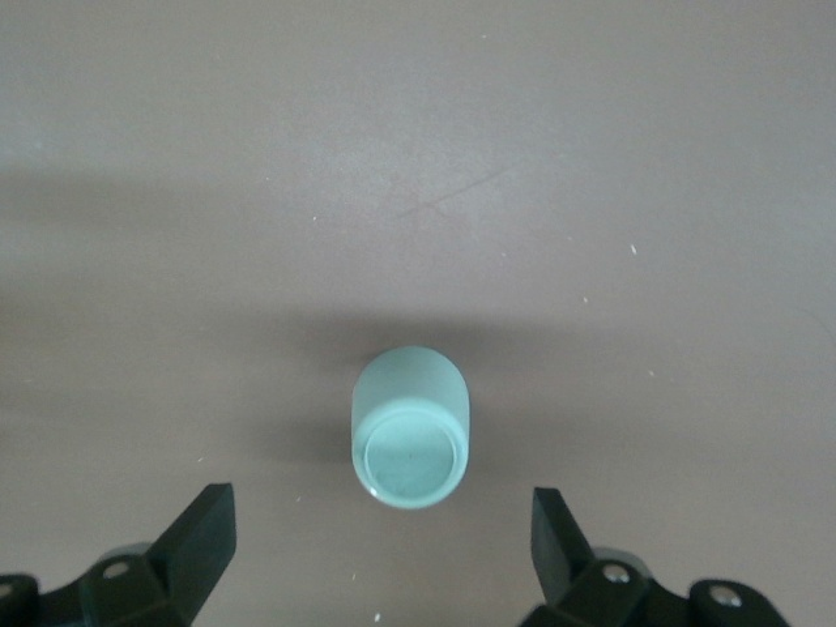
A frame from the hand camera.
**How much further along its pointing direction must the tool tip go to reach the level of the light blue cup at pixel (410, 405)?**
7.7 cm.

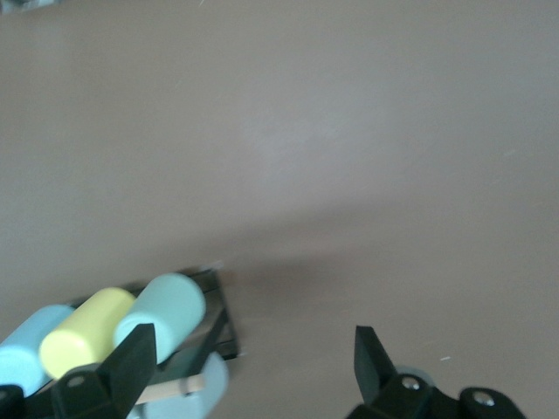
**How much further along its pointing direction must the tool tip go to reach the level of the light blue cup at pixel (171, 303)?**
18.6 cm.

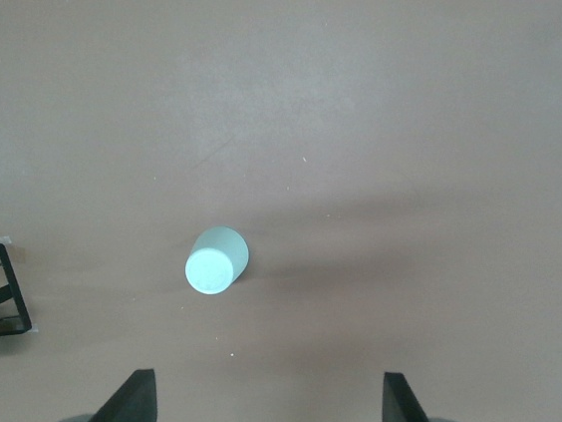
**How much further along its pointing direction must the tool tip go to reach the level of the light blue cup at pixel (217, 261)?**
28.4 cm.

